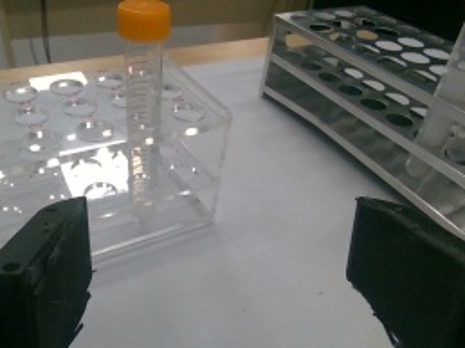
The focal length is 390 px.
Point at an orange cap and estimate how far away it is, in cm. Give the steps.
Position in the image: (145, 20)
Endpoints: (118, 21), (170, 21)
Size in pixels = 170 - 118 = 52 px
Actual size ~ 2.0 cm
Distance from the camera = focal length * actual size / size in pixels = 390 * 2.0 / 52 = 15.0 cm
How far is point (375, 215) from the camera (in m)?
0.090
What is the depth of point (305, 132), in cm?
32.8
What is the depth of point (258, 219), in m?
0.247
